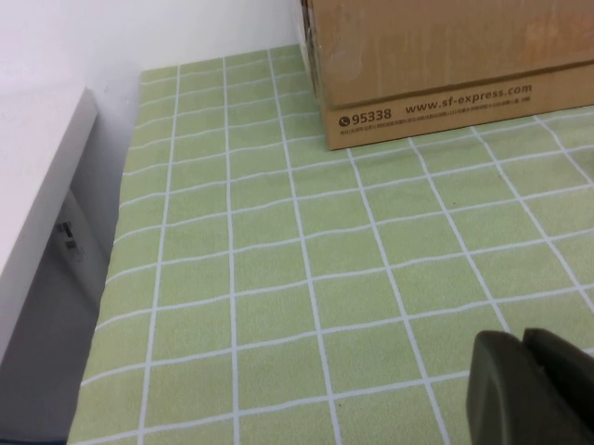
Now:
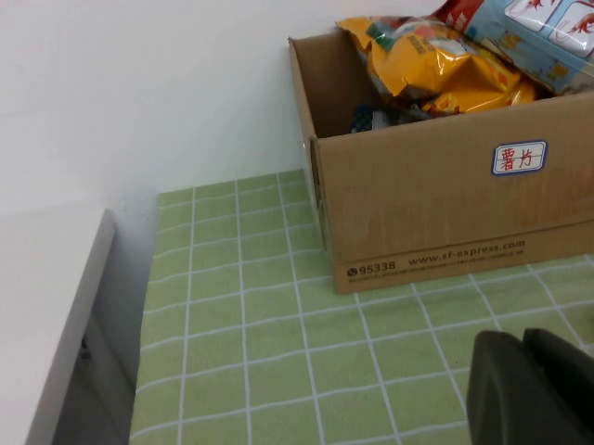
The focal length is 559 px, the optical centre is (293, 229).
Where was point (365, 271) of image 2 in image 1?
[358, 120]
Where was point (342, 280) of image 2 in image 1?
[333, 131]
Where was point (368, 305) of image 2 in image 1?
[361, 158]
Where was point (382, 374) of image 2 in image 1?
[374, 216]
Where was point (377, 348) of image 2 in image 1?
[369, 194]
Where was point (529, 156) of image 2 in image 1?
out of view
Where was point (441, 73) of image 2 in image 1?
out of view
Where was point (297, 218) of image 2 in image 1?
[288, 87]
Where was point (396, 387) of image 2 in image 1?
[389, 226]
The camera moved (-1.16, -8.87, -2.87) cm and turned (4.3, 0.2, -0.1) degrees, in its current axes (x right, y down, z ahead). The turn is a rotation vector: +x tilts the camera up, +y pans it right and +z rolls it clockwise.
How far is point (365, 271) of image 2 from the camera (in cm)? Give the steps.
Match in image 1: (358, 120)
Lens distortion: small
Corrected for the turn = (358, 120) rotated by (-4.3, -0.2, 0.1) degrees = (355, 163)
Shift in y = 163 - 271 = -108 px
Pixels from centre = 163 - 229 = -66 px
Depth = (focal length · move down - pixels from centre · move ahead) / shift = (559 · (-8.87) - (-66) · (-2.87)) / (-108) = (-4958.33 - 189.42) / (-108) = -5147.75 / (-108) = 47.7 cm
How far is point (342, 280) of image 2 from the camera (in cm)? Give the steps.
Match in image 1: (333, 131)
Lens distortion: small
Corrected for the turn = (333, 131) rotated by (-4.3, -0.2, 0.1) degrees = (331, 174)
Shift in y = 174 - 280 = -106 px
Pixels from centre = 174 - 229 = -55 px
Depth = (focal length · move down - pixels from centre · move ahead) / shift = (559 · (-8.87) - (-55) · (-2.87)) / (-106) = (-4958.33 - 157.85) / (-106) = -5116.18 / (-106) = 48.3 cm
